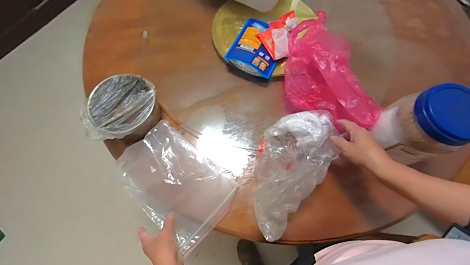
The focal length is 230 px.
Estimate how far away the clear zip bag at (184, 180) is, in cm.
53.5
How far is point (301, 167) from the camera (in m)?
0.469
